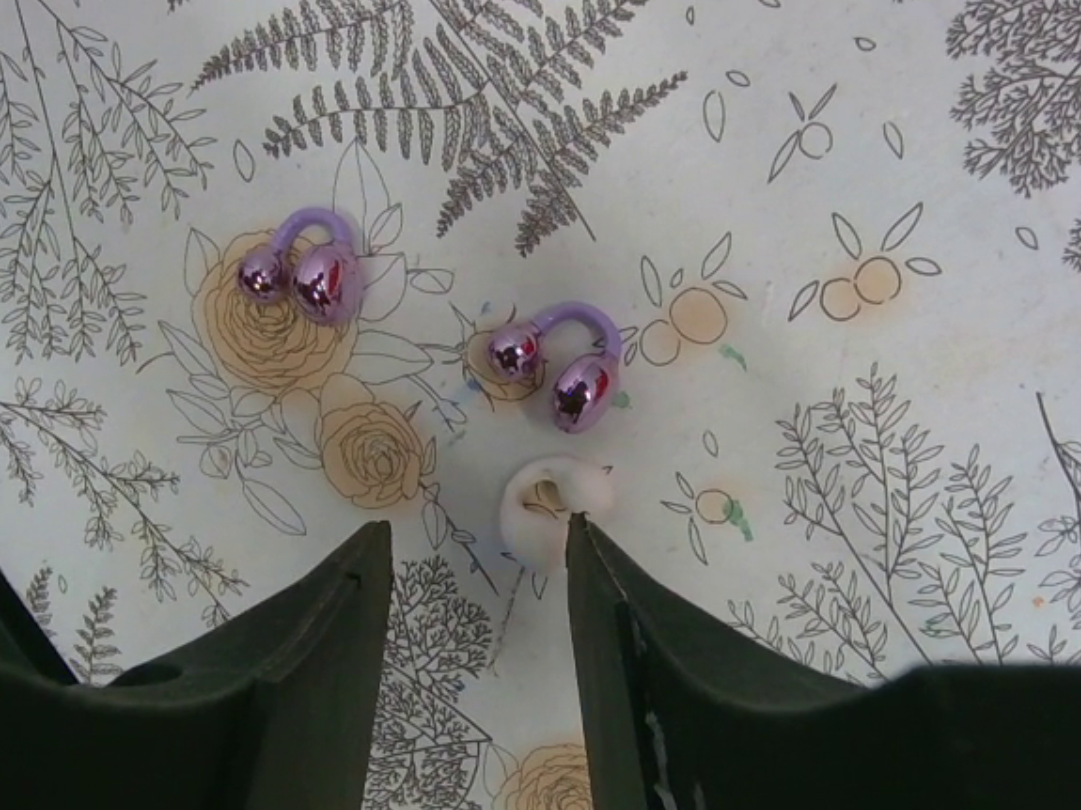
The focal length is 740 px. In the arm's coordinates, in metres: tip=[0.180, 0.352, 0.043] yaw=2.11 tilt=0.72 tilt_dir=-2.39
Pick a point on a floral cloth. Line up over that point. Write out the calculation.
Floral cloth: pixel (861, 209)
Going straight down, the gripper lands at: (502, 502)
Error right in the image ≈ 0.075 m
Error up in the image ≈ 0.066 m
Image right, in the arm's axes = (cos(yaw), sin(yaw)) = (cos(2.11), sin(2.11)) = (-0.513, 0.858)
Image up, in the arm's axes = (-sin(yaw), cos(yaw)) = (-0.858, -0.513)
Move = error right · image right + error up · image up = 0.075 · (-0.513, 0.858) + 0.066 · (-0.858, -0.513) = (-0.095, 0.030) m
Goal = tip + move = (0.180, 0.352) + (-0.095, 0.030) = (0.085, 0.382) m
Distance to move = √((-0.095)² + 0.030²) = 0.100 m
Lined up before the move (within 0.02 m)? 0.100 ≥ 0.02, so no
